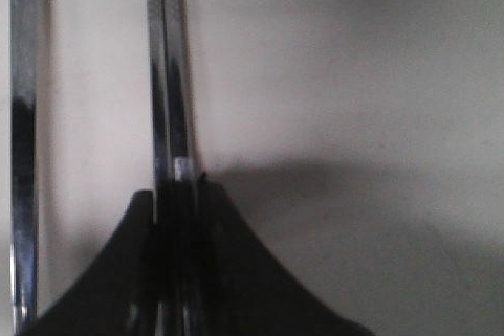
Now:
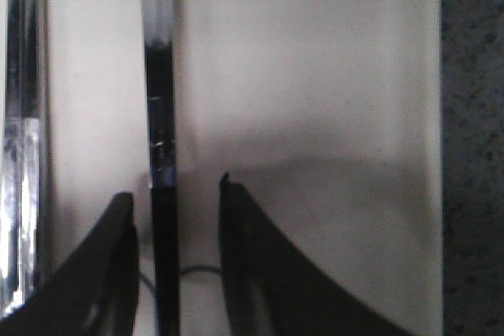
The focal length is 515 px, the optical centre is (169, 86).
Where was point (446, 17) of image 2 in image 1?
out of view
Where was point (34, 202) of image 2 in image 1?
hidden
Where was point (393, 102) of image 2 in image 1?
out of view
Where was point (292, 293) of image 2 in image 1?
on the gripper
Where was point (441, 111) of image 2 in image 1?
out of view
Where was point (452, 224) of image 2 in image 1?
out of view
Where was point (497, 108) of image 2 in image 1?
out of view
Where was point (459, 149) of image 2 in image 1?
out of view
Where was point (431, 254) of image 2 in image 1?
out of view
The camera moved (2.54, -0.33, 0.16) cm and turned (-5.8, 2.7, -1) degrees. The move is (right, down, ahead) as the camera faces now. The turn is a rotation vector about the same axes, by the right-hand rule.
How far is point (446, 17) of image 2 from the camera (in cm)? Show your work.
In image 1: out of view, so can't triangulate
Estimated depth ~ 12.4 cm
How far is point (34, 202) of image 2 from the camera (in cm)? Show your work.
In image 1: hidden, so can't triangulate
Estimated depth ~ 13.4 cm
